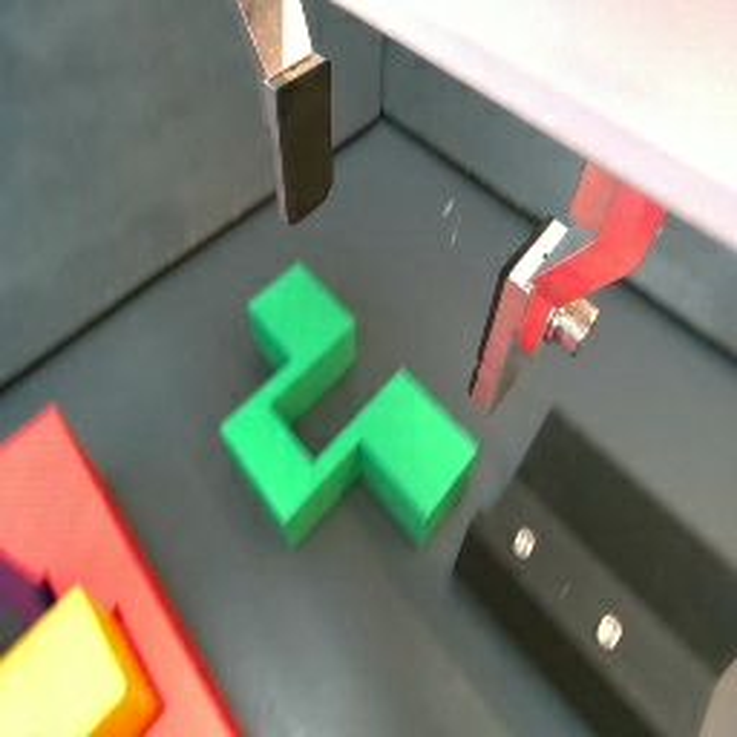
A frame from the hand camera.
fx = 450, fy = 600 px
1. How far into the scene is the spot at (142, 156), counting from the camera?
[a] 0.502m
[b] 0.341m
b
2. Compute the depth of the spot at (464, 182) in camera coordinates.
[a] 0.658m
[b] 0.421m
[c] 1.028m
b
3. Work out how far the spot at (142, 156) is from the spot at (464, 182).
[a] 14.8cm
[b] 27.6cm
b
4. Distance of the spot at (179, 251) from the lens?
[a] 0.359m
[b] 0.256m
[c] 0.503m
a
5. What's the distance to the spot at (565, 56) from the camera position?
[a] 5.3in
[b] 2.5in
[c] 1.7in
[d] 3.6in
b
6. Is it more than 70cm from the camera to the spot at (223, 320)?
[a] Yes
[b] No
b
